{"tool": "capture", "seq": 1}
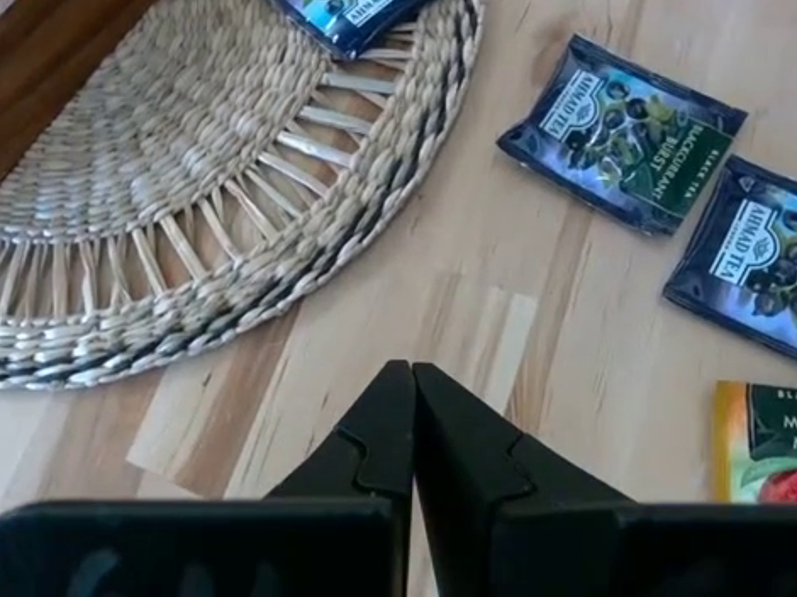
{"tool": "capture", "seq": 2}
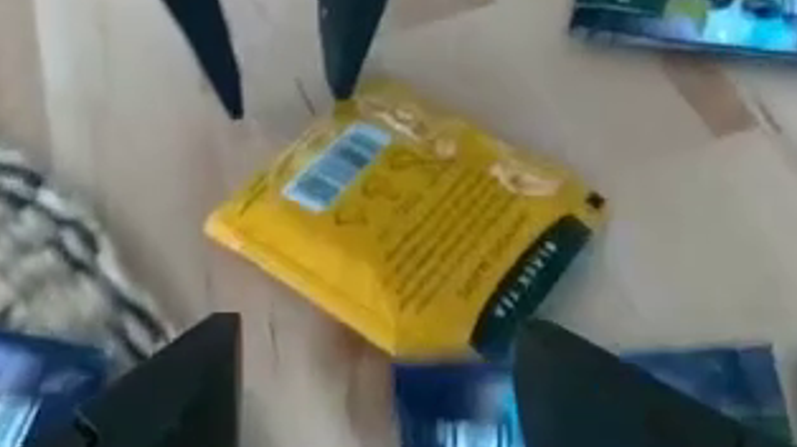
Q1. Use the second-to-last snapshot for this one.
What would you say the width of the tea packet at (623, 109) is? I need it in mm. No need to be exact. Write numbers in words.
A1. seventy millimetres

